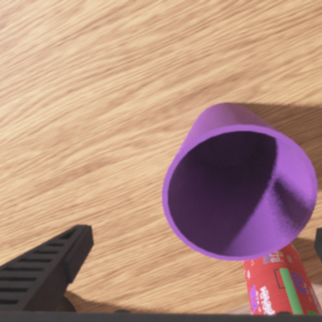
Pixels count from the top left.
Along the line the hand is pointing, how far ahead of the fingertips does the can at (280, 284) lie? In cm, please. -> 7 cm.
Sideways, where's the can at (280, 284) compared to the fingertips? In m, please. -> Right: 0.06 m.
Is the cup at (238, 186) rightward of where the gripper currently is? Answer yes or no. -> Yes.
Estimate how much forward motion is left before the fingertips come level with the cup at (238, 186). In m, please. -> 0.10 m.
